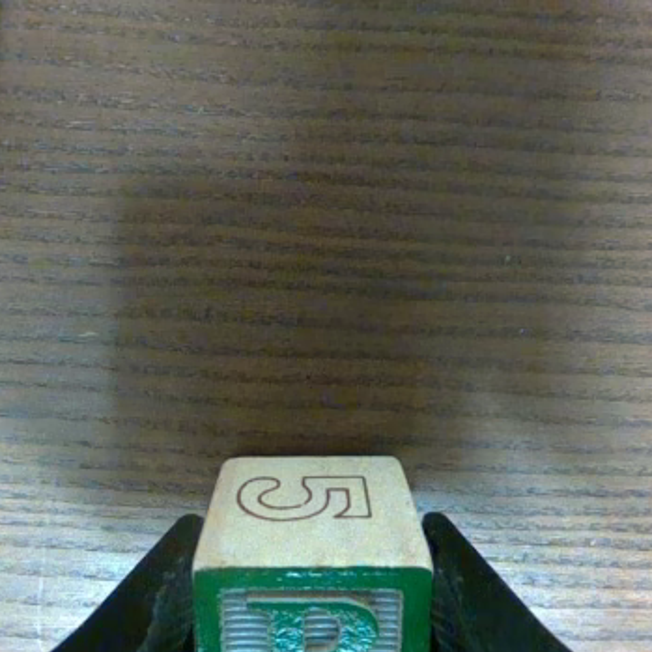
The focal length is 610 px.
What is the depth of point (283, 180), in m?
0.10
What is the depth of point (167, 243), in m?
0.10
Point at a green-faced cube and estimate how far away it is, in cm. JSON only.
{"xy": [311, 561], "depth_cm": 7.4}
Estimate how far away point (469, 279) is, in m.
0.10
